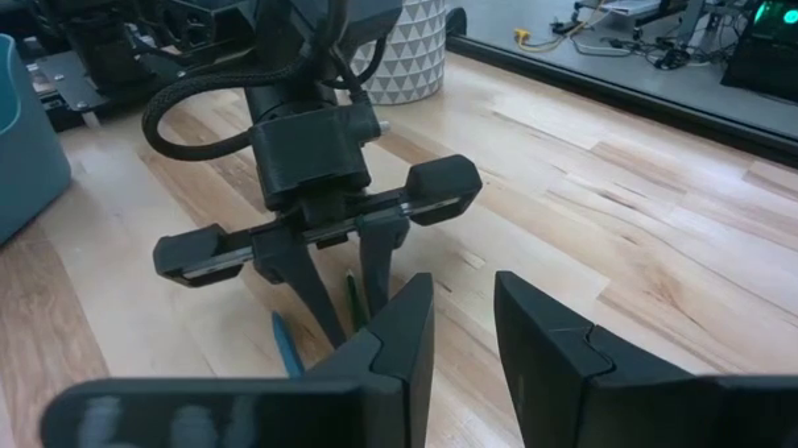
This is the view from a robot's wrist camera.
Figure out the distance from the fingertips to the teal bin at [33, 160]. Report lengths in cm. 40.2 centimeters
